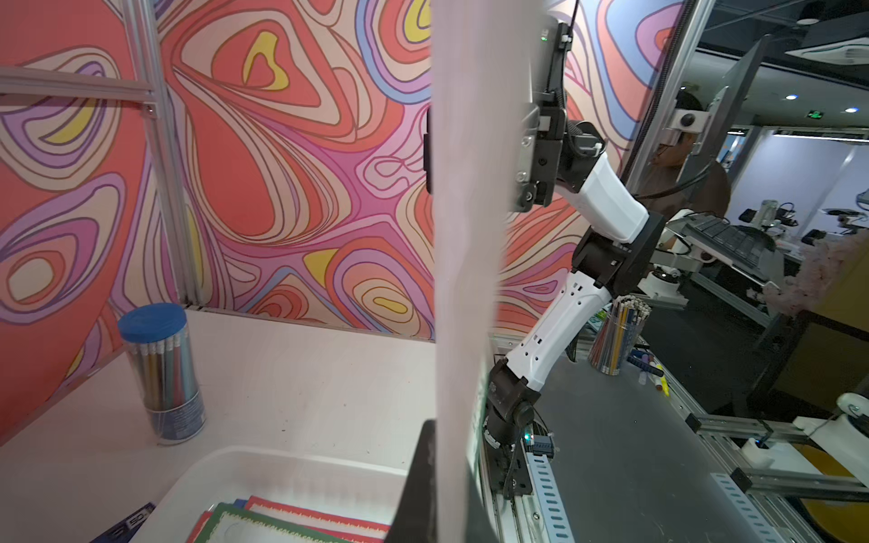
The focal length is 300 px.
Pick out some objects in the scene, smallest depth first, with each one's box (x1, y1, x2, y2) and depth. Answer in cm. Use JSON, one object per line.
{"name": "clear pencil jar", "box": [118, 303, 206, 445], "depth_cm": 39.6}
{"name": "red notebook", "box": [245, 496, 390, 543], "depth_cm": 41.6}
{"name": "white plastic bin", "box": [132, 447, 406, 543], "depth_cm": 42.7}
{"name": "computer monitor", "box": [677, 34, 771, 201], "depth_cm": 49.3}
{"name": "black keyboard", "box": [683, 215, 774, 268], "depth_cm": 58.7}
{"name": "metal pencil cup", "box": [588, 303, 645, 375], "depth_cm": 74.6}

